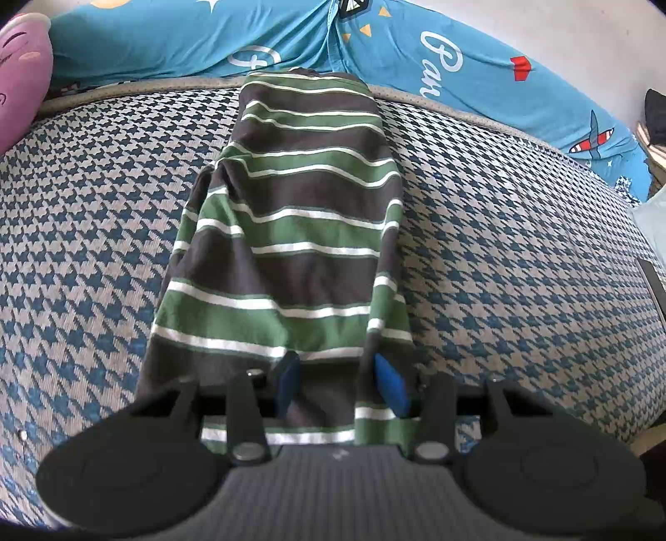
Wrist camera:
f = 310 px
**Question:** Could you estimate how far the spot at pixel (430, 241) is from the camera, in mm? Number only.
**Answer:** 256

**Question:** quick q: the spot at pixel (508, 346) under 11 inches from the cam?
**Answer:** Yes.

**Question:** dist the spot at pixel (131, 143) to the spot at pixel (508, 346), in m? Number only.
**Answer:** 0.404

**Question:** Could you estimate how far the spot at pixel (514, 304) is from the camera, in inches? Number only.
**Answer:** 9.3

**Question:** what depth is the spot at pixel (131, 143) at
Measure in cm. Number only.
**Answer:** 24.8

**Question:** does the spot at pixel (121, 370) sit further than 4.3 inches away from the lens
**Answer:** Yes.

